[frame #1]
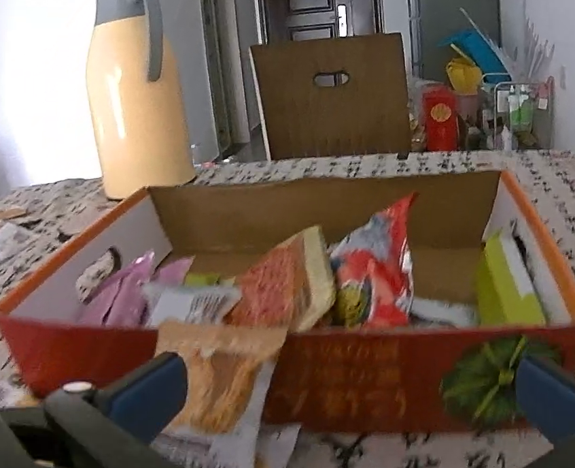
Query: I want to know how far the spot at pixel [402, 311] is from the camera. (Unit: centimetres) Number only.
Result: 24.8
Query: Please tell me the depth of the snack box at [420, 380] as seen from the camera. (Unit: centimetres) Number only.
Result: 21.6
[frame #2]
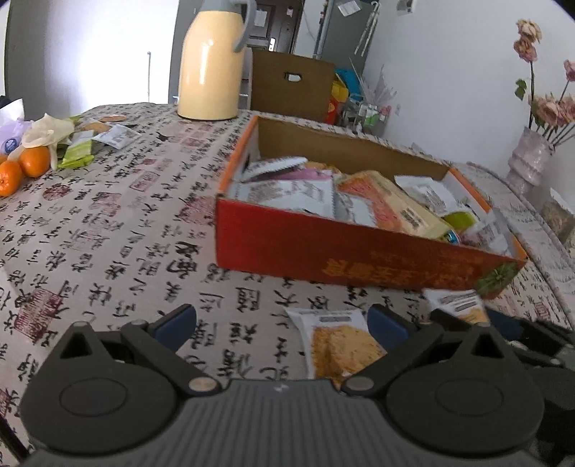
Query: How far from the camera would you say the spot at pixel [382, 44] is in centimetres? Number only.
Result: 194.6
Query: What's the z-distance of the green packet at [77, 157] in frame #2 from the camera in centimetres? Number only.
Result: 29.0
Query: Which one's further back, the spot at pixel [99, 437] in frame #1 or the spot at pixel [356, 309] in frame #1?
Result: spot at pixel [356, 309] in frame #1
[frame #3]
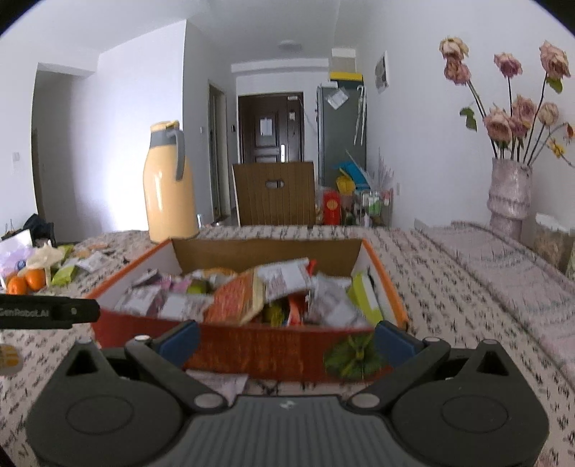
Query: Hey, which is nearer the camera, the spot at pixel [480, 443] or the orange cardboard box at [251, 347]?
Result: spot at pixel [480, 443]
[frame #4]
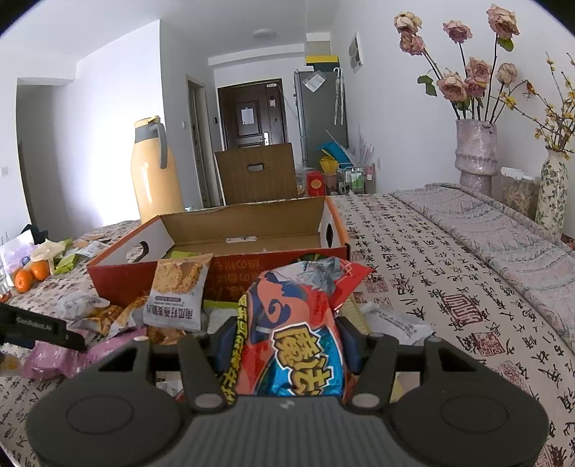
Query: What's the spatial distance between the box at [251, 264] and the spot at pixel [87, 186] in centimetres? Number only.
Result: 358.7
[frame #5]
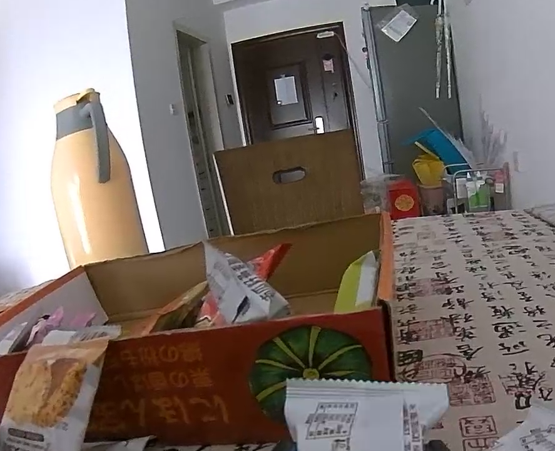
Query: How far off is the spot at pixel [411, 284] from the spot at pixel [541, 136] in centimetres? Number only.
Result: 133.4
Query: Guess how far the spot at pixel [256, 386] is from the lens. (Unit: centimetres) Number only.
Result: 20.9
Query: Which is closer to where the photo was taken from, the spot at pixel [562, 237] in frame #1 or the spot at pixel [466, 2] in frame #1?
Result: spot at pixel [562, 237] in frame #1
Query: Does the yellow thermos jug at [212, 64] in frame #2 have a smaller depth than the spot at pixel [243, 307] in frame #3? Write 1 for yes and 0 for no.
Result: 0
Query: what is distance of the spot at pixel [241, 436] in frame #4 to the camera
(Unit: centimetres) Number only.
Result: 4.4
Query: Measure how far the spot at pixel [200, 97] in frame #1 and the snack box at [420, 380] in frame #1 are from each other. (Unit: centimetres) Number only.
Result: 336.5
